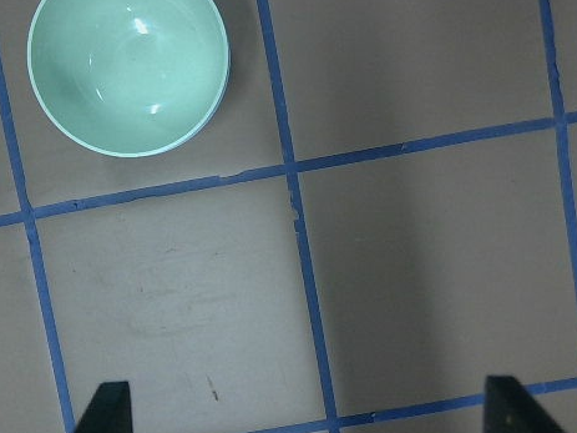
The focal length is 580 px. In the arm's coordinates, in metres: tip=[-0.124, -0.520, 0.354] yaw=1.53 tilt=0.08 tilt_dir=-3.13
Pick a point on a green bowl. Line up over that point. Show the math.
Green bowl: at (128, 54)
Going straight down, the gripper lands at: (278, 236)
Error right in the picture: about -0.127 m
Error up in the picture: about 0.162 m
Picture right, in the arm's axes = (cos(yaw), sin(yaw)) = (cos(1.53), sin(1.53)) = (0.041, 0.999)
Picture up, in the arm's axes = (-sin(yaw), cos(yaw)) = (-0.999, 0.041)
Move = error right * picture right + error up * picture up = -0.127 * (0.041, 0.999) + 0.162 * (-0.999, 0.041) = (-0.167, -0.120) m
Target = tip + move = (-0.124, -0.520) + (-0.167, -0.120) = (-0.291, -0.640) m
Length of the move = sqrt((-0.167)^2 + (-0.120)^2) = 0.206 m
Lined up already (within 0.02 m)? 0.206 >= 0.02, so no
